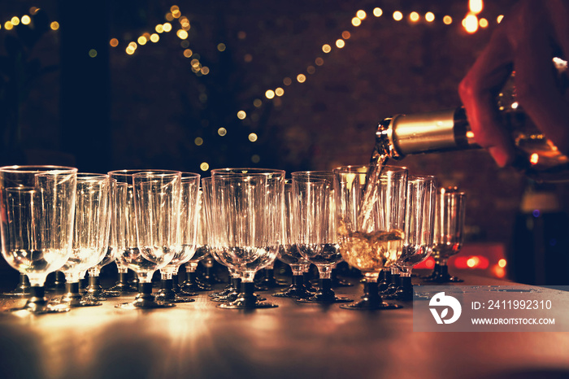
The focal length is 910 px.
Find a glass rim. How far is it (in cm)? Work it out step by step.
Position in the image: (246, 171)
Endpoints: (210, 171), (285, 172)
Apparent size = √((285 − 210)² + (172 − 171)²) = 75 px
True size ≈ 7.3 cm
Distance from the camera = focal length × true size ÷ apparent size = 910 × 7.3 ÷ 75 = 88.6 cm
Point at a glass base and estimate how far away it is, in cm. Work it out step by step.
Position in the image: (40, 304)
Endpoints: (7, 309), (69, 307)
Apparent size = √((69 − 7)² + (309 − 307)²) = 62 px
True size ≈ 5.5 cm
Distance from the camera = focal length × true size ÷ apparent size = 910 × 5.5 ÷ 62 = 80.7 cm
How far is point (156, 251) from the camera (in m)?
0.863
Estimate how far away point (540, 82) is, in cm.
67.8
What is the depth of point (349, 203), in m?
0.849
